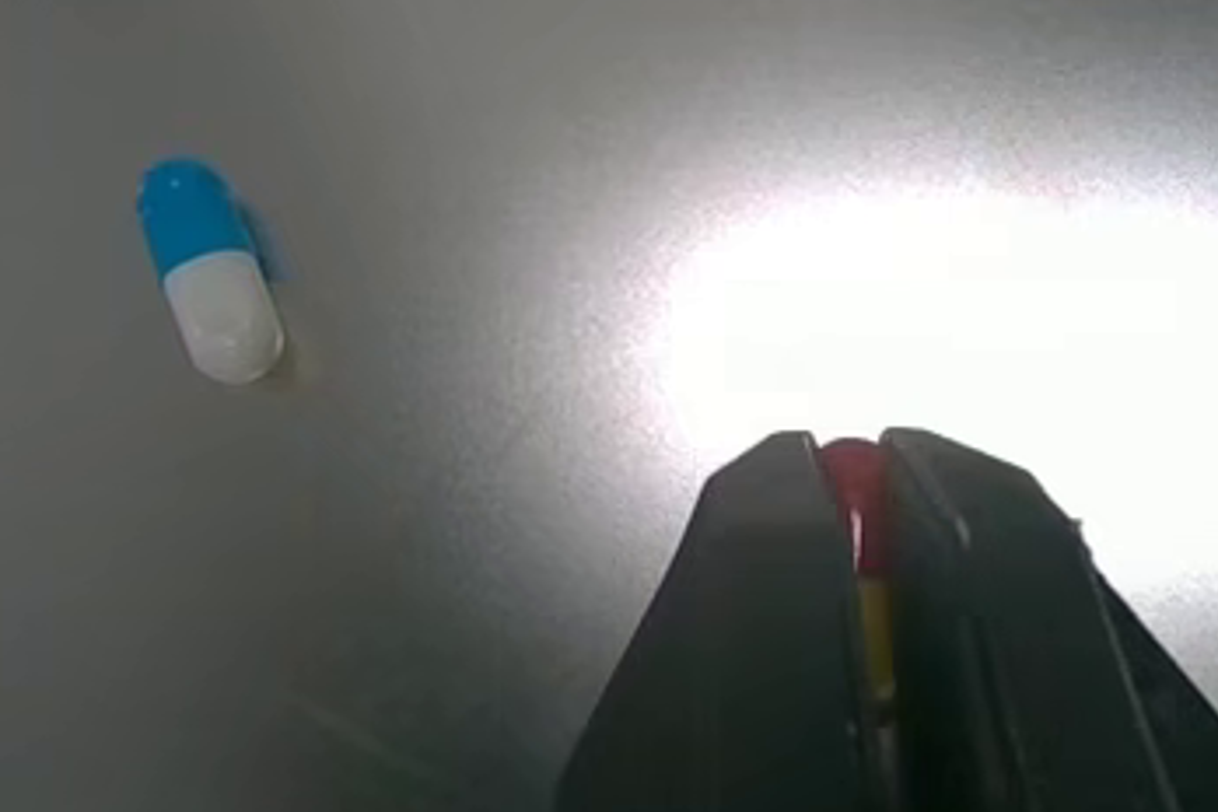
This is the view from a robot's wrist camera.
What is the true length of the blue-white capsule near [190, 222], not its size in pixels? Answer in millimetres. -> I'd guess 19 millimetres.
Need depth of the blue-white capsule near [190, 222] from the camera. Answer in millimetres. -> The depth is 110 millimetres.
